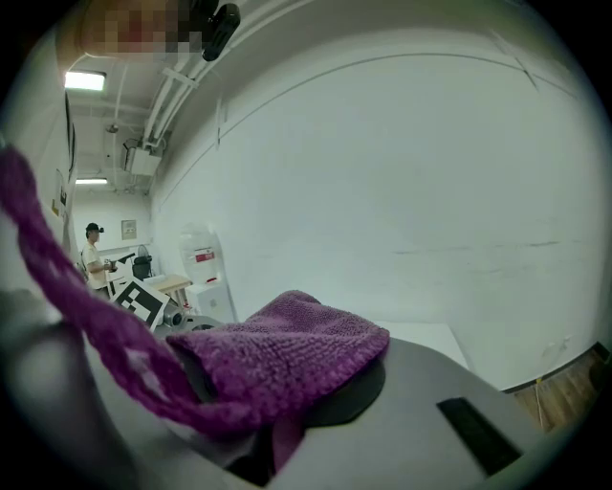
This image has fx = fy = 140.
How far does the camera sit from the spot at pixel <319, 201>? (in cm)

It's about 68.6 cm away.

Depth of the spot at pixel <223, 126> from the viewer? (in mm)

Looks like 999 mm.

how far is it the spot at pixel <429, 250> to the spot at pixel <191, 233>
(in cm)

Looks like 150.1 cm.

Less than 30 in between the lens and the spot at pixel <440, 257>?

yes

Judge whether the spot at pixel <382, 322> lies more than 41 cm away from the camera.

yes

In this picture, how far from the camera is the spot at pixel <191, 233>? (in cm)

Roughly 97.0 cm.

